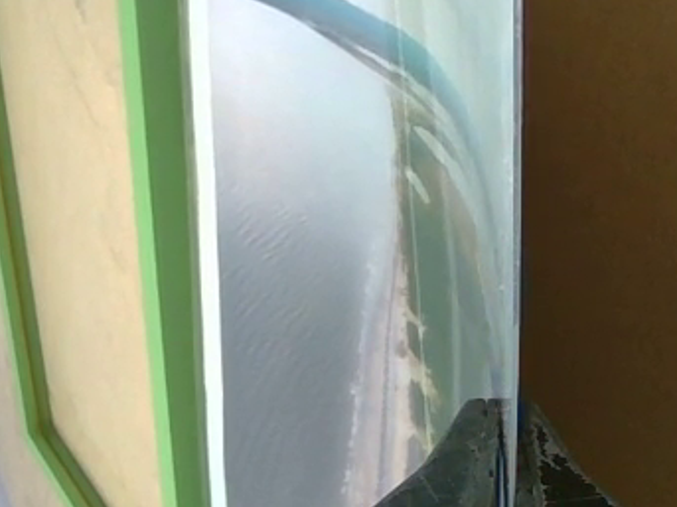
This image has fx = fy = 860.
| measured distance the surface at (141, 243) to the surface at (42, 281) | 30 cm |
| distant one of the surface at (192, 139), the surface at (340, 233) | the surface at (192, 139) |
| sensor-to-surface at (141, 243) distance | 41 cm |
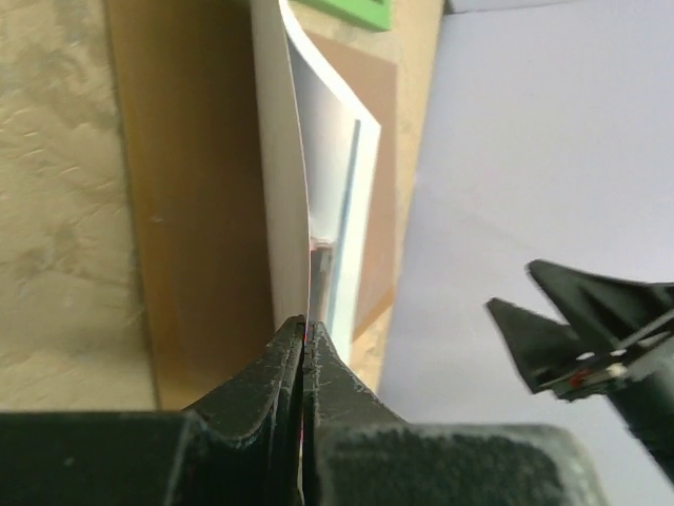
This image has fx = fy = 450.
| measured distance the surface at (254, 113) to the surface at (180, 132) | 7 cm |
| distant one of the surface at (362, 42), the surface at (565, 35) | the surface at (565, 35) |
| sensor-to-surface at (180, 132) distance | 25 cm |
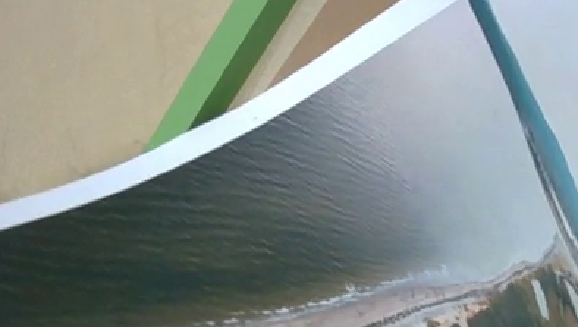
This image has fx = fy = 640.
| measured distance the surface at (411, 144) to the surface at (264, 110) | 9 cm |
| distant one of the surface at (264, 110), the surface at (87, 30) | the surface at (87, 30) |
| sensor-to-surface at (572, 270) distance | 27 cm |
